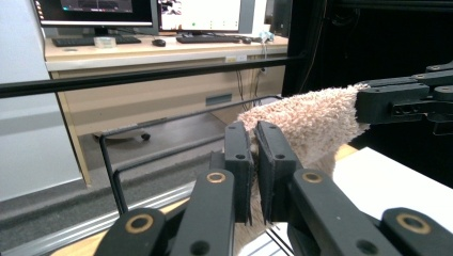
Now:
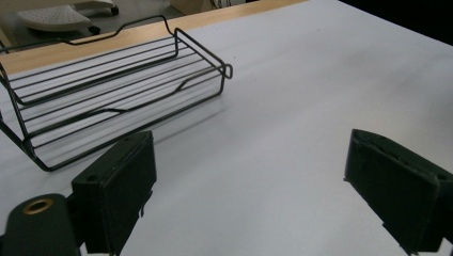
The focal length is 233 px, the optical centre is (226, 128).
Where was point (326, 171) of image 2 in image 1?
out of view
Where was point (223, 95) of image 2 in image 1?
out of view
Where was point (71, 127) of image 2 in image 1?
out of view
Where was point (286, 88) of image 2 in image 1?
out of view
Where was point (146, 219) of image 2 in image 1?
out of view
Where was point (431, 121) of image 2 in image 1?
out of view
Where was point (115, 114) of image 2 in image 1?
out of view
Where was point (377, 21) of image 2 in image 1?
[421, 179]
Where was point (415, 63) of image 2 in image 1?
out of view
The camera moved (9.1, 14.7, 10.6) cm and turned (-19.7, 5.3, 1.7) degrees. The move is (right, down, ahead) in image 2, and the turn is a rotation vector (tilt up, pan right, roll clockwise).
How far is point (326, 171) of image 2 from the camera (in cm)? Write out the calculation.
In image 1: out of view, so can't triangulate
Estimated depth ≈ 23.1 cm
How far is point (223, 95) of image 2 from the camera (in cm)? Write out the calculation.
In image 1: out of view, so can't triangulate
Estimated depth ≈ 29.7 cm
